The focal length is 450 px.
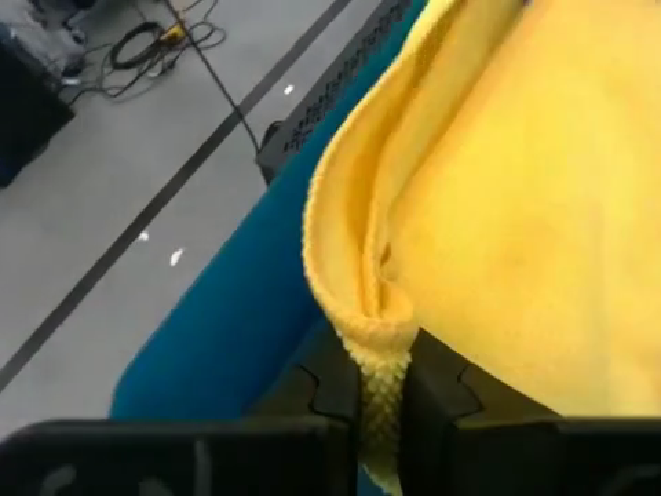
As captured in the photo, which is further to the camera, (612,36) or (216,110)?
(216,110)

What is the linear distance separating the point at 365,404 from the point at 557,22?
0.539 ft

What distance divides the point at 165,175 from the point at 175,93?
1.407 feet

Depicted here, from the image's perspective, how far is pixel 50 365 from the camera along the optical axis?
1289 millimetres

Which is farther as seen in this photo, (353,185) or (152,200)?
(152,200)

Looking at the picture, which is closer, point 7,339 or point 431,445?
point 431,445

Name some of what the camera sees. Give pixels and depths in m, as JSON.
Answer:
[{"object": "yellow towel", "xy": [376, 354], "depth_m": 0.081}]

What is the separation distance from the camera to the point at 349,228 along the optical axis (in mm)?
107

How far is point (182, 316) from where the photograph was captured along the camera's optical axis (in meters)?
0.135

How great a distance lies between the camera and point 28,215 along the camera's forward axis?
1.648 meters

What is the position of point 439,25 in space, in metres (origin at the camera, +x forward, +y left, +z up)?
(0.141, -0.035, 0.070)

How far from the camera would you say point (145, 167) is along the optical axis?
5.216 ft

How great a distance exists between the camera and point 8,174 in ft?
5.819

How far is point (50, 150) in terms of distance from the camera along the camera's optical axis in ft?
5.946

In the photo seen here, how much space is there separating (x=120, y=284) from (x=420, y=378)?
1.456m

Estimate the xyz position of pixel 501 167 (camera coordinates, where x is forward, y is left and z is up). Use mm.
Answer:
(146, -56, 26)

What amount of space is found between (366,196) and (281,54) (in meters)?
1.745

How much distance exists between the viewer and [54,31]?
2088 millimetres
